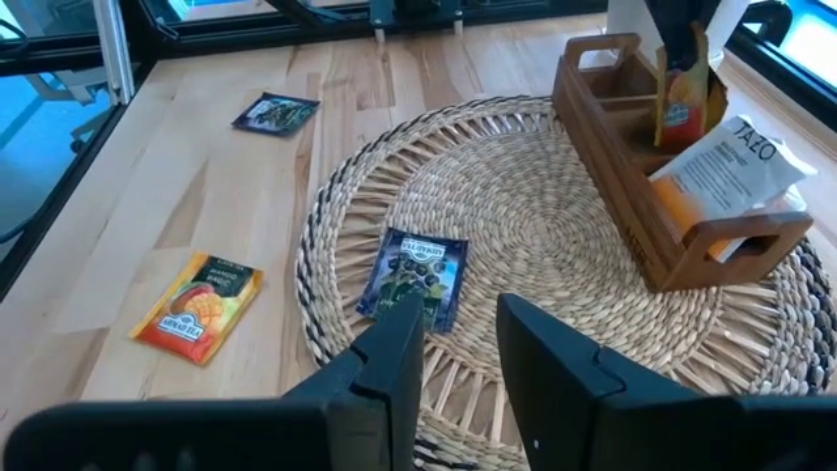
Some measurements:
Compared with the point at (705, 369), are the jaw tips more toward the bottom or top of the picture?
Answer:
top
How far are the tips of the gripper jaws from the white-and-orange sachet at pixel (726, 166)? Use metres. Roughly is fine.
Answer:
0.25 m
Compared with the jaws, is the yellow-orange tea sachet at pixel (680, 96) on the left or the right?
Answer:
right
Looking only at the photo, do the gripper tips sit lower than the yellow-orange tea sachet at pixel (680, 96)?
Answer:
yes
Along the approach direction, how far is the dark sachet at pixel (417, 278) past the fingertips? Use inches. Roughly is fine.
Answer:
7 in
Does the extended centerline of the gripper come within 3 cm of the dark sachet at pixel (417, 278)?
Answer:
no
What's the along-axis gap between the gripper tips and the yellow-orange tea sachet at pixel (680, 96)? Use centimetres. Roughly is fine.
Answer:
23 cm
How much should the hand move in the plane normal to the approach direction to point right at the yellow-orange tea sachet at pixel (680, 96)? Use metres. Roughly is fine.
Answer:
right by 0.17 m / up by 0.04 m
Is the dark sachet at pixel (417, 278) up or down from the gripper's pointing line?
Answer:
down
